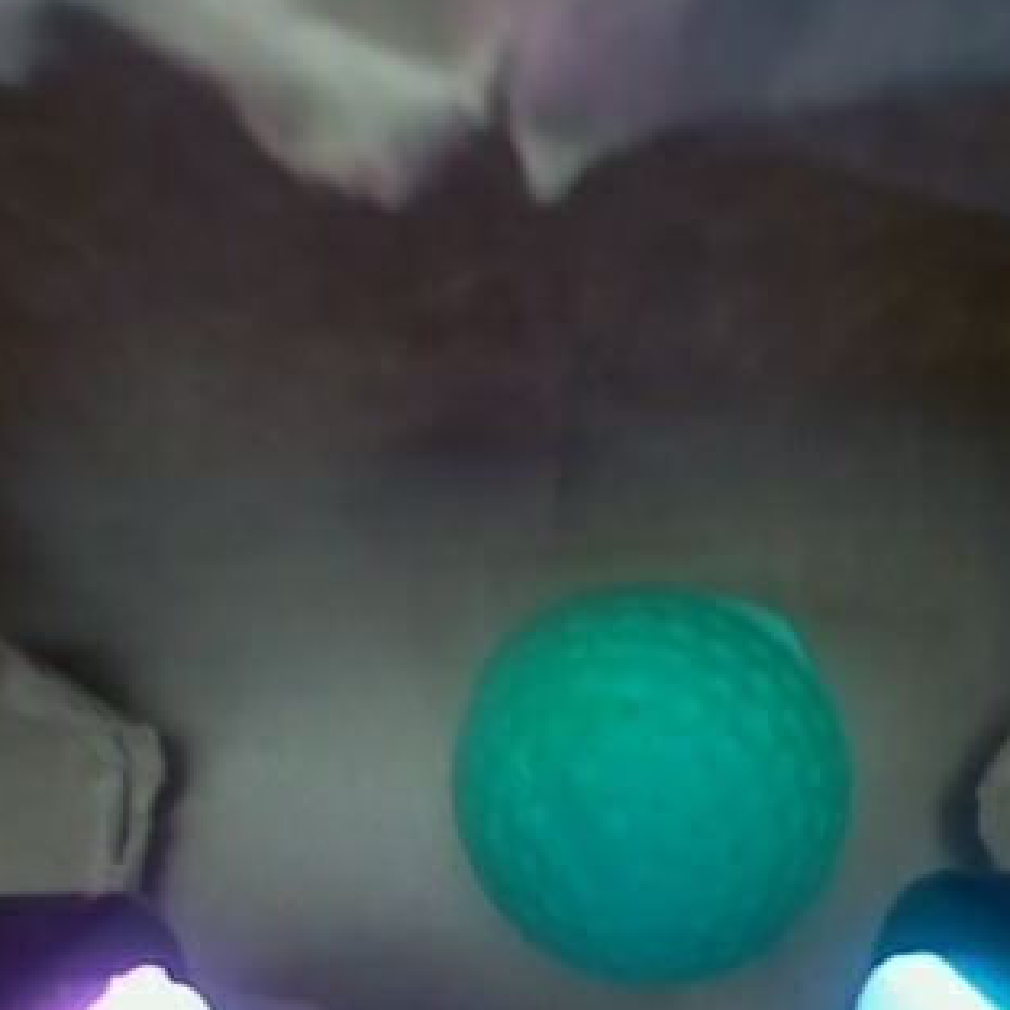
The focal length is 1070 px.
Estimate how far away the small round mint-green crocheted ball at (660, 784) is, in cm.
10.0
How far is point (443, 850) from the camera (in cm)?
12.8
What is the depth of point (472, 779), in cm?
10.4
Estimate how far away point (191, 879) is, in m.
0.13
